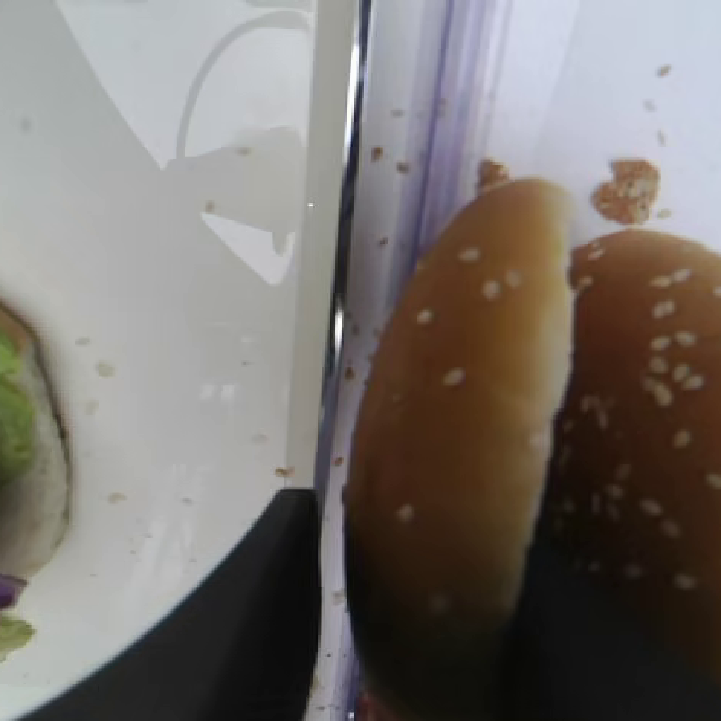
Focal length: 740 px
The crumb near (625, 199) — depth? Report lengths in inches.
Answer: approx. 6.4 in
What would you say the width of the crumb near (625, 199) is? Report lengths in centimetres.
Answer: approx. 1.2 cm
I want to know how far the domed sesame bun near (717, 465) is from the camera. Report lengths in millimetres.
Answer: approx. 95 mm
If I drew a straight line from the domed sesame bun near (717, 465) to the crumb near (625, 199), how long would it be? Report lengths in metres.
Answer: approx. 0.084 m
